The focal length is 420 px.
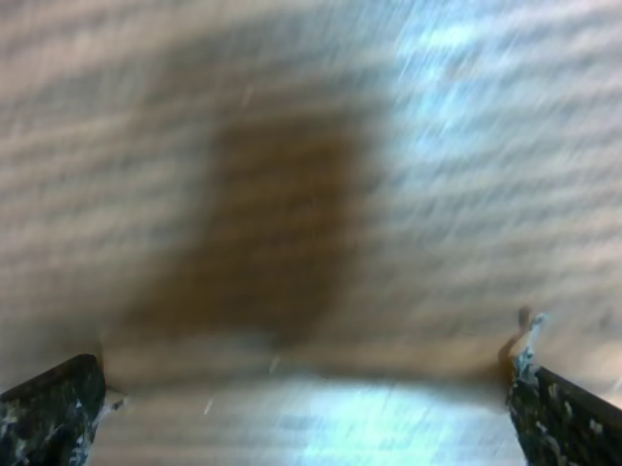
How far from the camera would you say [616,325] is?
94 mm

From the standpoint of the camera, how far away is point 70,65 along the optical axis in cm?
8.4

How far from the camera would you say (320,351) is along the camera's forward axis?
3.77 inches

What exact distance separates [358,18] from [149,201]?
0.056m

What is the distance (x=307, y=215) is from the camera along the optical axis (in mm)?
89

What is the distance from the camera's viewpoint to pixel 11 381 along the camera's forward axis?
99mm

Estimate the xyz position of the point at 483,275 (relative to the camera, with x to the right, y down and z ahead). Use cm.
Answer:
(3.8, 0.9, 9.2)

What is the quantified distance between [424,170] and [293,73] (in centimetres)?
3.3

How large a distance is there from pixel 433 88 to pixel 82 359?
9.2 centimetres

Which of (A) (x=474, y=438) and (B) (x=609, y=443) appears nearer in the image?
(B) (x=609, y=443)

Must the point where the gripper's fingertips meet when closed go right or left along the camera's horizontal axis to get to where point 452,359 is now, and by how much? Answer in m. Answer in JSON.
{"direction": "right", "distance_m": 0.033}

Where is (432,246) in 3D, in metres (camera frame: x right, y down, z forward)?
(0.026, 0.003, 0.090)

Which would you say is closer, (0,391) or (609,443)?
(609,443)

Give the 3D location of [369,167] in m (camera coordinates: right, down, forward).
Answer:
(0.012, -0.014, 0.087)

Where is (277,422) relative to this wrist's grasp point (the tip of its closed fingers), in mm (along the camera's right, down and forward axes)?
(-7, 11, 5)

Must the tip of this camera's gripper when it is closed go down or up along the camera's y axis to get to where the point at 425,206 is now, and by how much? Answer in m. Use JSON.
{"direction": "up", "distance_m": 0.040}

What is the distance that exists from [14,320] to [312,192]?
74mm

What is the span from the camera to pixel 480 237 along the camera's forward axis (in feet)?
0.295

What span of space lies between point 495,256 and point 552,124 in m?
0.029

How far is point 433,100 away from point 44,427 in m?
0.096

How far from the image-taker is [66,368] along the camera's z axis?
84 millimetres

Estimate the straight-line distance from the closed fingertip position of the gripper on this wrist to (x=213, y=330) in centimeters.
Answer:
2.5

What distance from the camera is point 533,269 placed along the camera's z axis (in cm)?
9.1

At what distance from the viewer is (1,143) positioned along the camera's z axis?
8.8 cm
